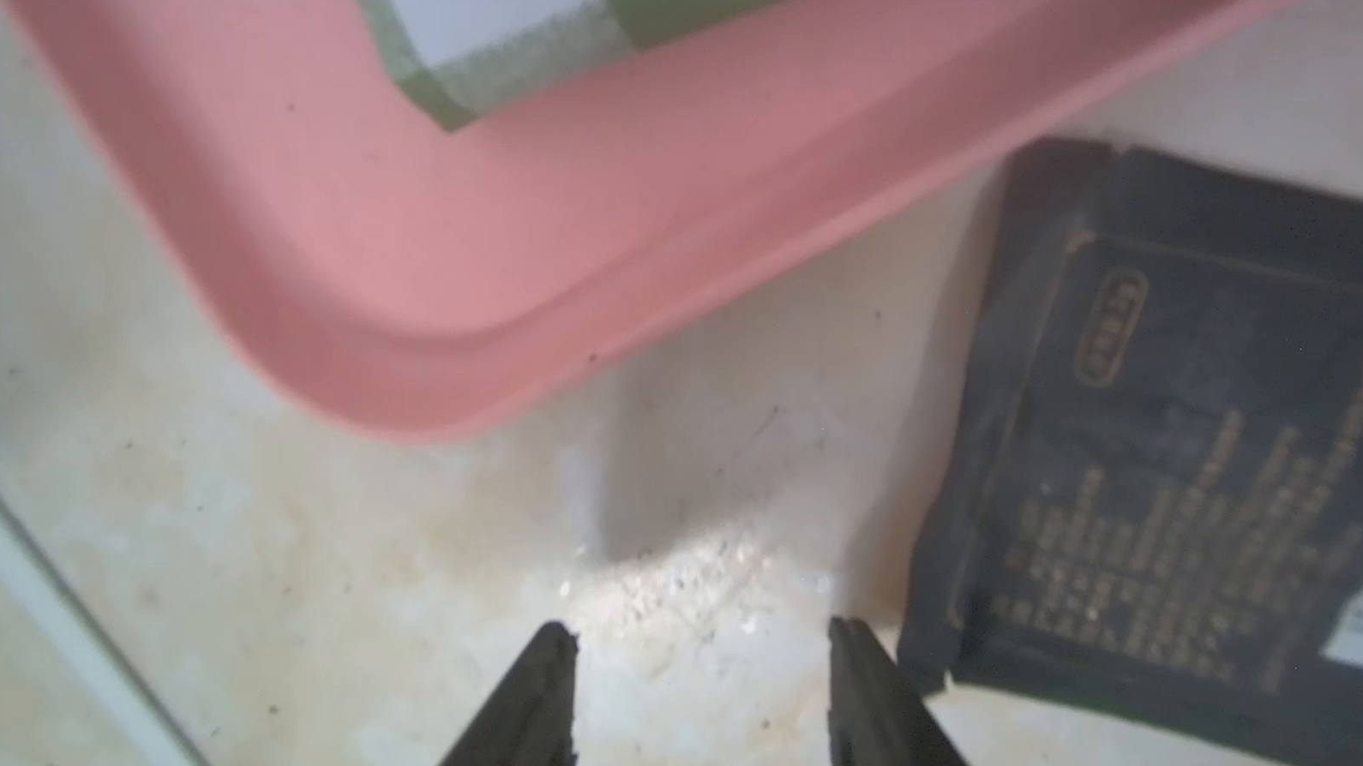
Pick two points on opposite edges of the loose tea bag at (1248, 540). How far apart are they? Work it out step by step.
True size ≈ 7.3 cm
Opposite edges: (1207, 737), (1320, 196)
Apparent size = √((1320 − 1207)² + (737 − 196)²) = 553 px
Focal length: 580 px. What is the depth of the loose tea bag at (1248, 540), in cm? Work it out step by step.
Distance from the camera = focal length × true size / apparent size = 580 × 7.3 / 553 = 7.7 cm
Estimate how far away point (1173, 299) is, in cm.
7.3
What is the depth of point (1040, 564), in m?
0.083
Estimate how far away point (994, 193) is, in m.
0.075
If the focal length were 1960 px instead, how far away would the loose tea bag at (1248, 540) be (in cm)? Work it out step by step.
Distance from the camera = focal length × true size / apparent size = 1960 × 7.3 / 553 = 25.9 cm
